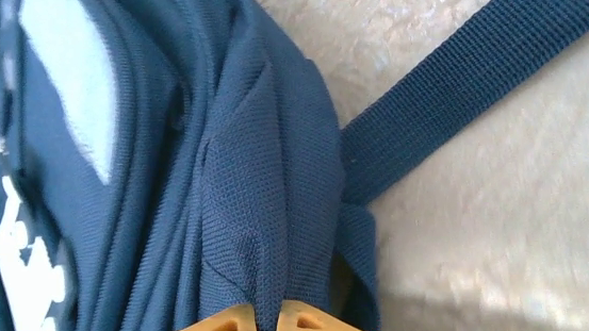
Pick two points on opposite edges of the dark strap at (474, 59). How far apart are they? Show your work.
Real size ≈ 2.3 cm
Endpoints: (454, 33), (503, 96)
Size in the image = sqrt((503 - 454)^2 + (96 - 33)^2) = 80 px
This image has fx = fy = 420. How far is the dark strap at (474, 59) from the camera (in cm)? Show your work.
Depth = focal length * real size / size in the image = 420 * 2.3 / 80 = 12.1 cm
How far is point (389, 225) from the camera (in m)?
0.135
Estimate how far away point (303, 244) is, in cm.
10.3
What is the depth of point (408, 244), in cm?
13.1
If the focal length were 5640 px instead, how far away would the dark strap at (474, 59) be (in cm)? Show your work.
Depth = focal length * real size / size in the image = 5640 * 2.3 / 80 = 162.1 cm
